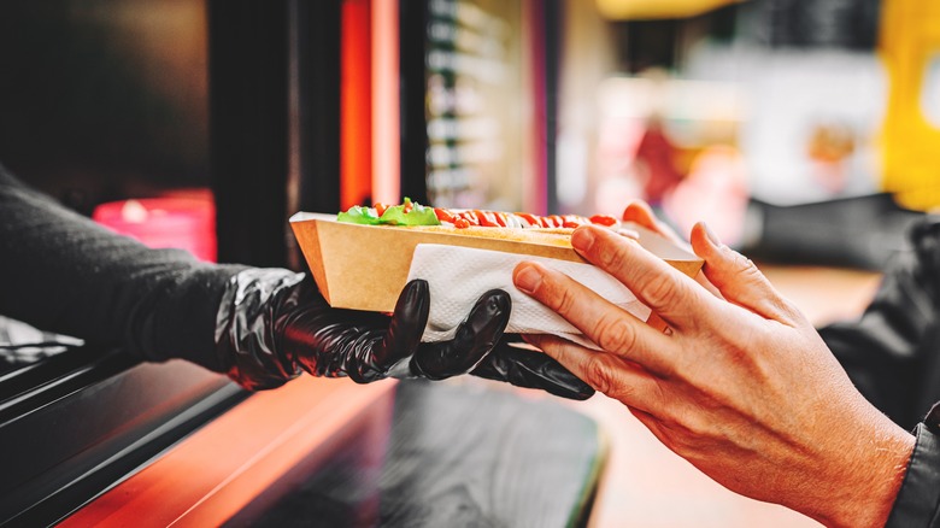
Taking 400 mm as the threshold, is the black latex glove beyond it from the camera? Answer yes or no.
Yes

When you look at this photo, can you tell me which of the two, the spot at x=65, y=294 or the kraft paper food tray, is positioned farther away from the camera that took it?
Between the spot at x=65, y=294 and the kraft paper food tray, the greater distance from the camera belongs to the spot at x=65, y=294.

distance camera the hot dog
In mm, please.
The scene depth at the hot dog is 557 mm.

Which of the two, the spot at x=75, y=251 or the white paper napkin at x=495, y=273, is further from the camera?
Of the spot at x=75, y=251 and the white paper napkin at x=495, y=273, the camera is farther from the spot at x=75, y=251.

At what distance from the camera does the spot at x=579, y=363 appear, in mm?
The spot at x=579, y=363 sits 509 mm from the camera.

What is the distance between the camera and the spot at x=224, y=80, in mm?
From the viewpoint of this photo, the spot at x=224, y=80 is 827 mm away.

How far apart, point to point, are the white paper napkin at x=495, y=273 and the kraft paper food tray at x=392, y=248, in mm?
From the white paper napkin at x=495, y=273 to the kraft paper food tray at x=392, y=248 it is 55 mm.

